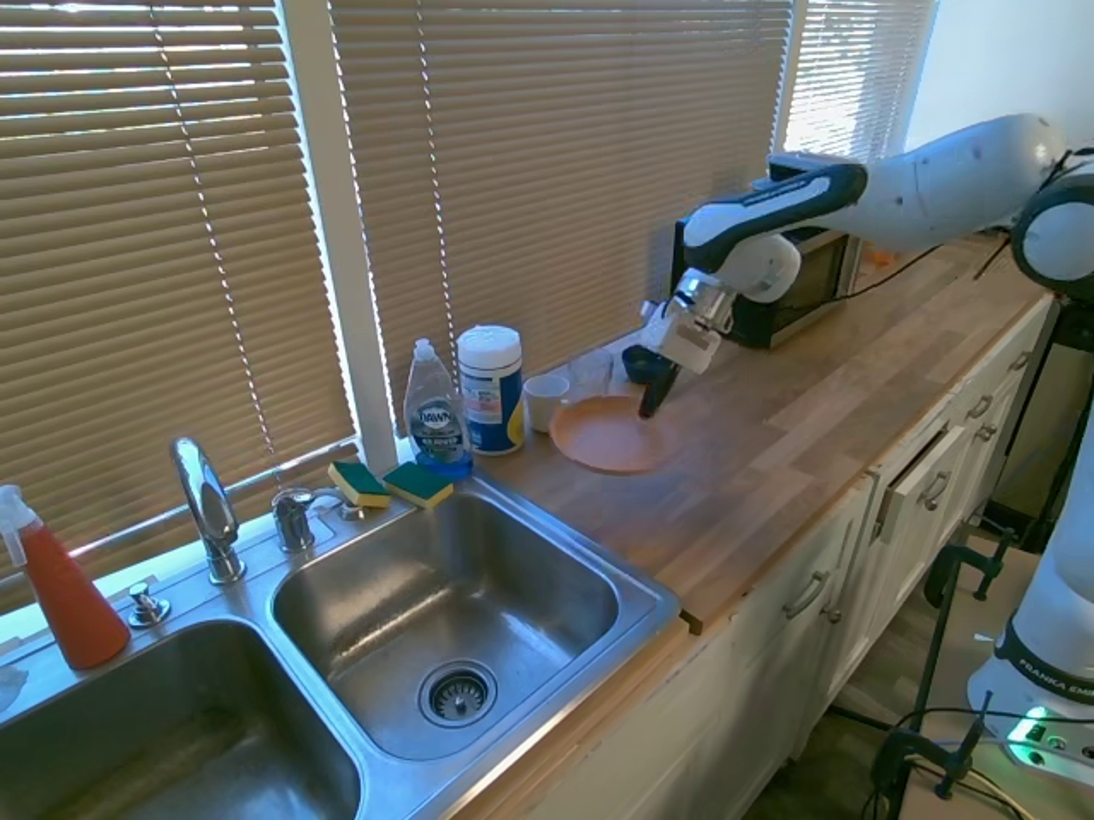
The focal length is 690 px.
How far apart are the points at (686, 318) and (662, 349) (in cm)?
6.2
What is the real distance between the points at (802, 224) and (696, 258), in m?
0.145
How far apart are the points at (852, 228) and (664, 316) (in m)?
0.282
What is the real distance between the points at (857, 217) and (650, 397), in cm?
40.9
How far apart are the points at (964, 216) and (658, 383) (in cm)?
47.1
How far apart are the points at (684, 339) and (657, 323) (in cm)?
7.0
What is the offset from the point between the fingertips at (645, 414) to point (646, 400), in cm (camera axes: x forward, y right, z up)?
-1.0, 0.1, 2.2
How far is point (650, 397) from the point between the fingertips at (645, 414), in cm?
3.1
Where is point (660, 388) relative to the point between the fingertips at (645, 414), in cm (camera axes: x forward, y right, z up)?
-2.6, 2.0, 4.0
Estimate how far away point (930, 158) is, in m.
0.728
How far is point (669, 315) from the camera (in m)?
0.995
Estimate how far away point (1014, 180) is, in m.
0.675
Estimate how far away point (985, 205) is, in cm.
70.3
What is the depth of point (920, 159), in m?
0.739
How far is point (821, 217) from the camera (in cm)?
80.5
